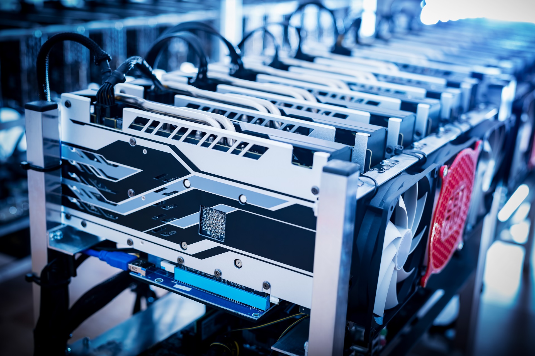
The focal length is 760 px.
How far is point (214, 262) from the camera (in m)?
0.579
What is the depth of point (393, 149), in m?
0.627
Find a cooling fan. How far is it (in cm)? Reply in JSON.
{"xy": [389, 247], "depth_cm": 56.5}
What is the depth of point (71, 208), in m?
0.651
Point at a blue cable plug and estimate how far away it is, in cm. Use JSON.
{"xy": [113, 257], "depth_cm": 62.4}
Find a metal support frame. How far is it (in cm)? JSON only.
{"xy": [39, 179], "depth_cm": 62.7}
